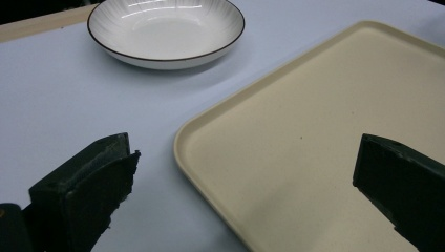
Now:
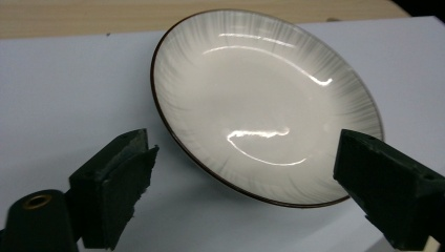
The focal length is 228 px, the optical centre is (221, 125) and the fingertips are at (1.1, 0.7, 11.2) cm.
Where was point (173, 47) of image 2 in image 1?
[101, 16]
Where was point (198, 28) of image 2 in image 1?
[116, 3]
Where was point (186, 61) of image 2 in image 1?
[114, 25]
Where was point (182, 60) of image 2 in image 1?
[111, 24]
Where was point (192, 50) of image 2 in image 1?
[115, 18]
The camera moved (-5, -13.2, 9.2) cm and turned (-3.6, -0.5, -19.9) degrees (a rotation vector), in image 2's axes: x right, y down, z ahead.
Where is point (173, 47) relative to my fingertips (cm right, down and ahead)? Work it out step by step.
Match in image 1: (101, 16)
Lens distortion: small
Corrected for the turn = (101, 16) rotated by (3.6, 0.5, 19.9) degrees = (147, -37)
Shift in y = -37 - 47 = -84 px
Pixels from centre = -37 - 125 = -162 px
Depth = (focal length × move down - pixels from centre × move ahead) / shift = (228 × (-13.2) - (-162) × 9.2) / (-84) = (-3009.6 - (-1490.4)) / (-84) = -1519.2 / (-84) = 18.1 cm
Right of the camera = (x - centre x) × depth / focal length = (173 - 221) × 18.1 / 228 = -3.8 cm
Down from the camera = (y - centre y) × depth / focal length = (47 - 125) × 18.1 / 228 = -6.2 cm
From the fingertips = (right, down, depth) - fingertips = (-3.8, -6.2, 18.1) - (1.1, 0.7, 11.2) = (-4.9, -6.9, 6.9) cm
Between the fingers? no
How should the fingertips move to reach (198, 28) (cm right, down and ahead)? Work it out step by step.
Match in image 1: (116, 3)
Lens distortion: small
Corrected for the turn = (116, 3) rotated by (3.6, 0.5, 19.9) degrees = (166, -45)
Shift in y = -45 - 28 = -73 px
Pixels from centre = -45 - 125 = -170 px
Depth = (focal length × move down - pixels from centre × move ahead) / shift = (228 × (-13.2) - (-170) × 9.2) / (-73) = (-3009.6 - (-1564)) / (-73) = -1445.6 / (-73) = 19.8 cm
Right of the camera = (x - centre x) × depth / focal length = (198 - 221) × 19.8 / 228 = -2.0 cm
Down from the camera = (y - centre y) × depth / focal length = (28 - 125) × 19.8 / 228 = -8.4 cm
From the fingertips = (right, down, depth) - fingertips = (-2.0, -8.4, 19.8) - (1.1, 0.7, 11.2) = (-3.1, -9.1, 8.6) cm
Between the fingers? no
